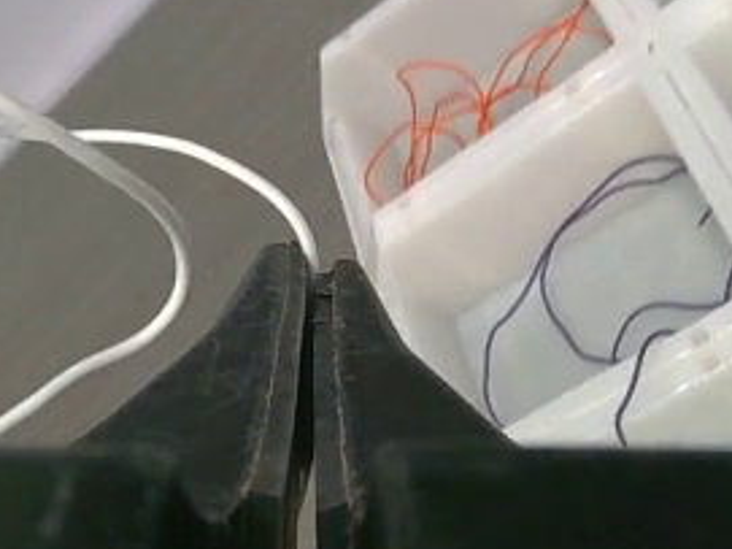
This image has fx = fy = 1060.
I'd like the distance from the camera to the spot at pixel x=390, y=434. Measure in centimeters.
9 cm
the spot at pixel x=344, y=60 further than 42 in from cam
no
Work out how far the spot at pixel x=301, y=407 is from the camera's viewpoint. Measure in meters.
0.10 m
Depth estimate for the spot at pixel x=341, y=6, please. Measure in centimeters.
66 cm
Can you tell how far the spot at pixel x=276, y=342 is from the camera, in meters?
0.11 m
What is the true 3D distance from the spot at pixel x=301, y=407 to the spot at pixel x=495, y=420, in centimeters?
39 cm
